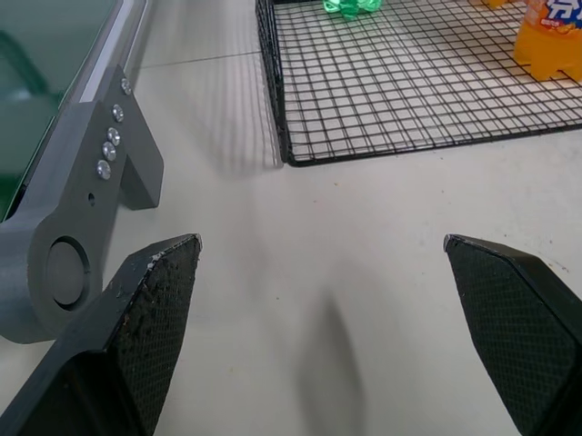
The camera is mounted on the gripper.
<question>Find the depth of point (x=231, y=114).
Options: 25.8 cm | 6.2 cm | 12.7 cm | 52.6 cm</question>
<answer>25.8 cm</answer>
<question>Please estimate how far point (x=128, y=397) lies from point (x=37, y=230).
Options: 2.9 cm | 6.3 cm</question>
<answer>6.3 cm</answer>
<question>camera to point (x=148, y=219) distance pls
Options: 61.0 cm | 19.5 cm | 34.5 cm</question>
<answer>19.5 cm</answer>
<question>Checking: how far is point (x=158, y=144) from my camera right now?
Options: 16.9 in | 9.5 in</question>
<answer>9.5 in</answer>
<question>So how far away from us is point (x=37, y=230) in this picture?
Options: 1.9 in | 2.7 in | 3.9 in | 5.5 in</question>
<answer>3.9 in</answer>
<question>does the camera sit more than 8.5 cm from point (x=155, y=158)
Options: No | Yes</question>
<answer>Yes</answer>
